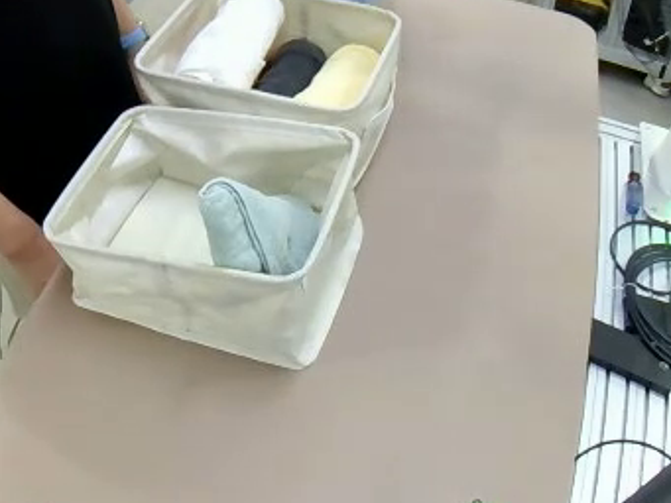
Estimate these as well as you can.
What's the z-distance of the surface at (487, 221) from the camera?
84.3 centimetres.

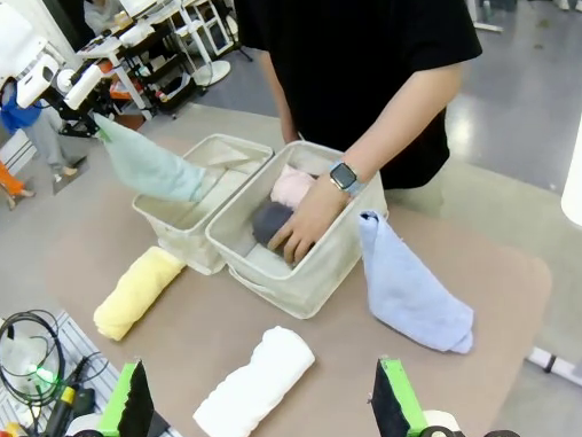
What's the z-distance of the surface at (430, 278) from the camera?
59.9 centimetres.

